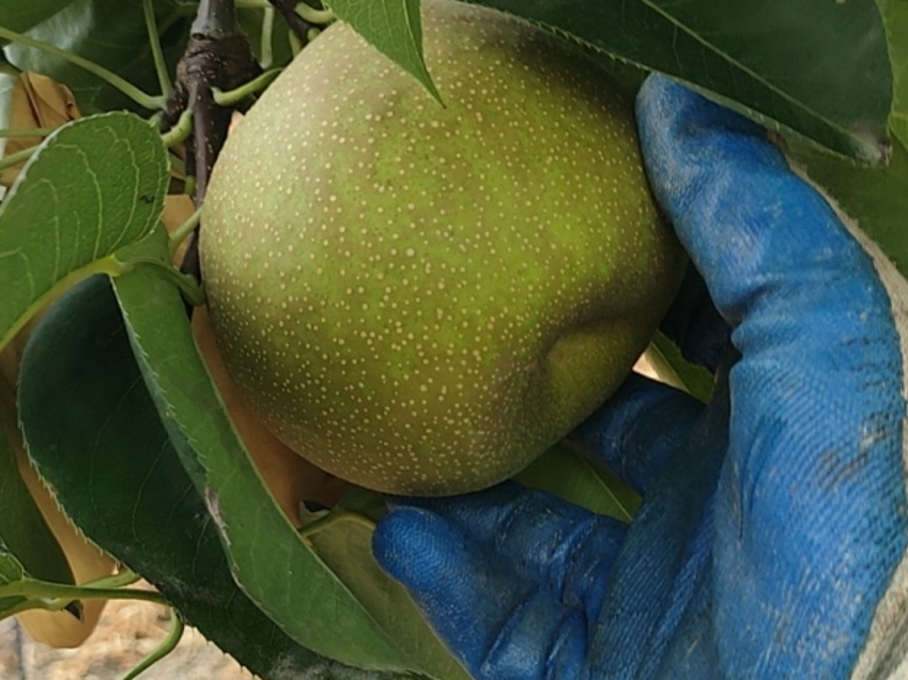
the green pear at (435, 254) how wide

9.3 cm

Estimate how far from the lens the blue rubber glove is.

40.2 cm

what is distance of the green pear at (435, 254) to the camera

35.5 cm

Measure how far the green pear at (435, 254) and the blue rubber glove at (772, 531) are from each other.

9.8 cm

